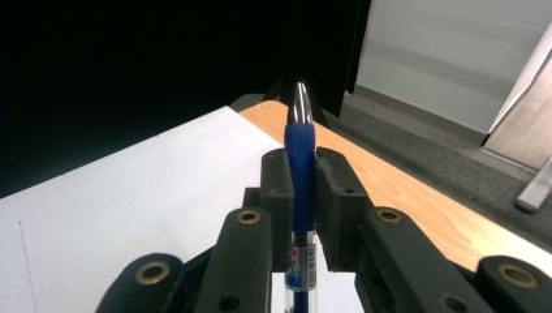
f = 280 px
When you look at this picture and think about how far things are from the camera, which would you say is nearer, the blue pen located at (300, 153) or point (419, 44)?
Answer: The blue pen located at (300, 153) is in front.
Can you tell me which is farther away, point (352, 223) or point (242, 155)?
Answer: It would be point (242, 155).
Work out which of point (362, 69) and point (326, 132) is closer to the camera.
Answer: Pretty sure it's point (326, 132).
From this vantage point, how far off is point (436, 141)? Roughly is fine.
Answer: About 138 cm.
Find the real distance, not the image one, between the blue pen located at (300, 153) and point (436, 141). Roughly is fine.
Answer: Straight line: 151 cm.
For this image, is point (352, 202) less than 3 cm away from the camera? Reply YES or NO.
Answer: NO
What's the distance between point (352, 223) and point (242, 155)? Roughly is fine.
Answer: It comes to 31 cm.
